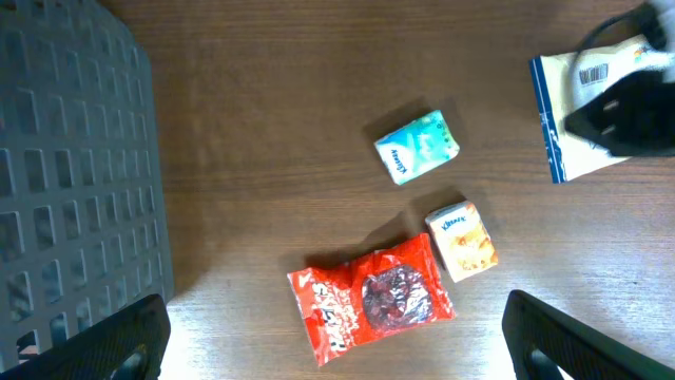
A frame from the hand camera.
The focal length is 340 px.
Operator: quick check: the spot at (575, 69) or the spot at (177, 343) closer to cam?
Robot: The spot at (575, 69)
Operator: Can you tell me whether the spot at (80, 15) or the spot at (273, 230) is closer to the camera?
Robot: The spot at (80, 15)
Operator: Looking at this photo, is the spot at (461, 315) farther from the camera than the spot at (566, 319)? Answer yes or no.
Robot: Yes
Operator: What is the distance between the spot at (80, 15) and the spot at (104, 52), measured point to point in cm?
Robot: Around 3.2 centimetres
